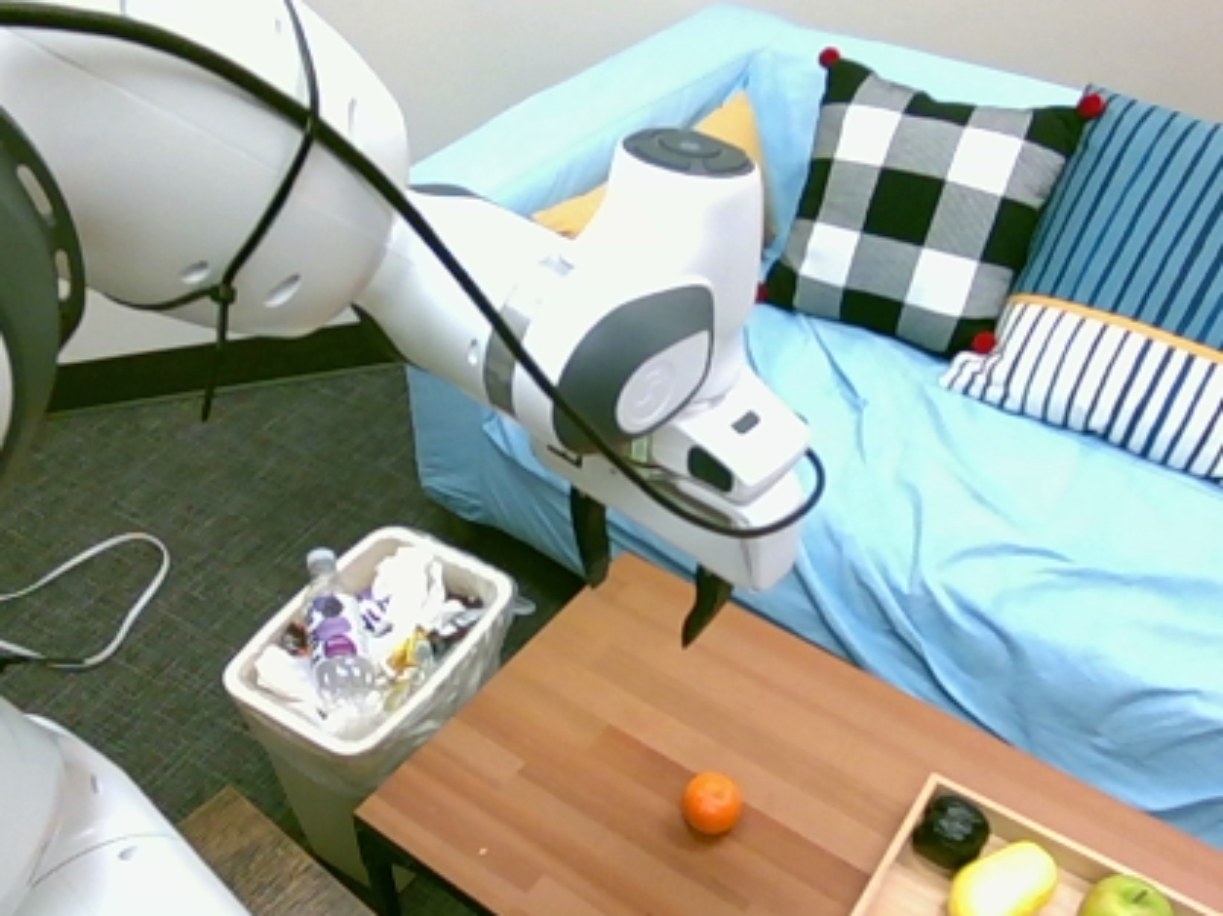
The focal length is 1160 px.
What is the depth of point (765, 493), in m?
0.69
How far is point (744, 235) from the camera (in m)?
0.61
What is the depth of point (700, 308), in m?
0.59
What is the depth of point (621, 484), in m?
0.77
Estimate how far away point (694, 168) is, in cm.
58.1
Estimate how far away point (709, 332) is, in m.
0.60
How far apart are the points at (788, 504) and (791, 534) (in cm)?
2.4
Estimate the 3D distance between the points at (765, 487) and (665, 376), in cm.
12.9
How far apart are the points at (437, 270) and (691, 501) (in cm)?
22.4
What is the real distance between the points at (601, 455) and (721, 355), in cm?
13.3
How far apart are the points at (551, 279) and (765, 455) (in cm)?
17.4
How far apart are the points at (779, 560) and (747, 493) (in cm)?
6.8
